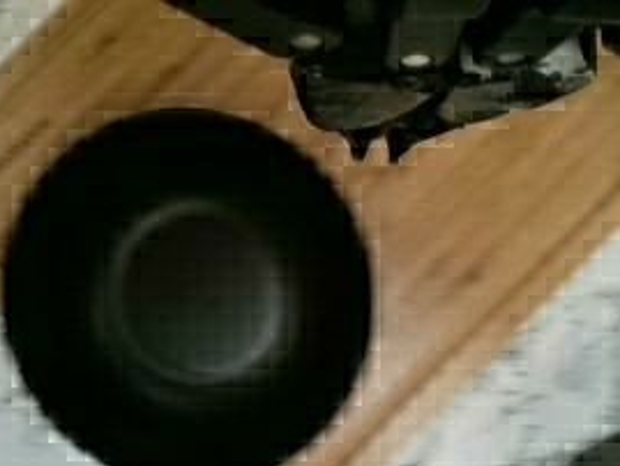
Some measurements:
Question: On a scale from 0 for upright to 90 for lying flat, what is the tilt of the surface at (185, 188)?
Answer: 49°

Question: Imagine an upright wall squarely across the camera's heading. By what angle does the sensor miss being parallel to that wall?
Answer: 82°

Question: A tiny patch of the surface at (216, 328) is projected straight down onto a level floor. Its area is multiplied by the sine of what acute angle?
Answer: 89°

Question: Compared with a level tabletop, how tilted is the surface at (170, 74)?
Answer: 2°

